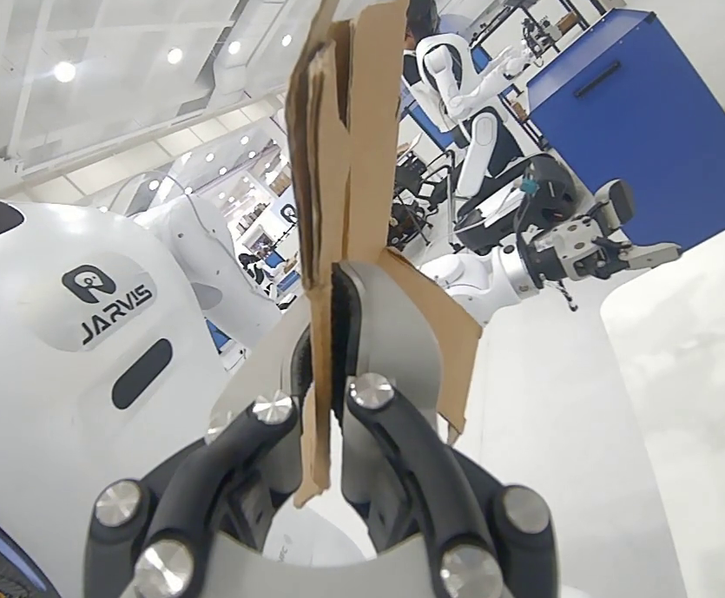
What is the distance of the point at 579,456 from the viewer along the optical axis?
124.3cm

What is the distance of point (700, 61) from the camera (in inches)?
111.25

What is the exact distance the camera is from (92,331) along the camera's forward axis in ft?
0.855

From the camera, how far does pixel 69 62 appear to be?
3953 millimetres

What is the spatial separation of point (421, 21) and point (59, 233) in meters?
2.349

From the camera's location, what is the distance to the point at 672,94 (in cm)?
121.7

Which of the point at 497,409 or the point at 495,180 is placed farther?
the point at 495,180

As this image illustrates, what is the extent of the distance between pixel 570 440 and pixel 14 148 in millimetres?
5718

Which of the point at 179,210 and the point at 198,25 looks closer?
the point at 179,210

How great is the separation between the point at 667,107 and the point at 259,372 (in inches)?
60.83

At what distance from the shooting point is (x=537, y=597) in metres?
0.062

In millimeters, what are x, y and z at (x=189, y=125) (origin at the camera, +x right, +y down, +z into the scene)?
(-2588, -2684, 6132)

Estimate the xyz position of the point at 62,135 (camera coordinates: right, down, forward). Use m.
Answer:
(-3.597, -1.991, 4.571)

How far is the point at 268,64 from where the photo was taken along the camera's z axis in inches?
252.18

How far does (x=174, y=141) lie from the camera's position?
591.3 cm

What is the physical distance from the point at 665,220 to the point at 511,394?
30.40 inches

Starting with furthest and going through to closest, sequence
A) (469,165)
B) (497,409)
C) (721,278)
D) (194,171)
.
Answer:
(194,171), (469,165), (497,409), (721,278)

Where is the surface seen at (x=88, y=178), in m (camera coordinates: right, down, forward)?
(-3.484, -1.562, 4.945)

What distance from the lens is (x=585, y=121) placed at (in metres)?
1.316

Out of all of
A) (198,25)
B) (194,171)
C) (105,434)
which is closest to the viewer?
(105,434)

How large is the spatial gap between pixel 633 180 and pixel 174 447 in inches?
60.27

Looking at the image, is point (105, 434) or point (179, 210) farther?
point (179, 210)

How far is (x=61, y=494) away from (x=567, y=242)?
554 mm
